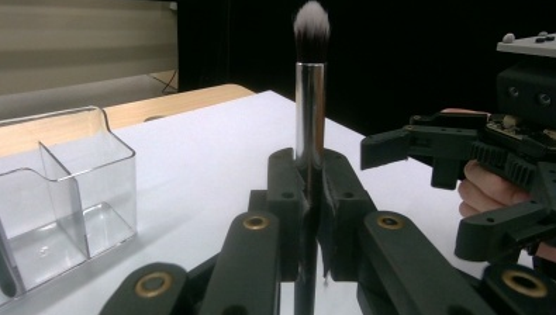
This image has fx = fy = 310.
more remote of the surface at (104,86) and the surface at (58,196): the surface at (104,86)
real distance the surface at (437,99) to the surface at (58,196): 96.6 centimeters
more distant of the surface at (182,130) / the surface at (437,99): the surface at (437,99)
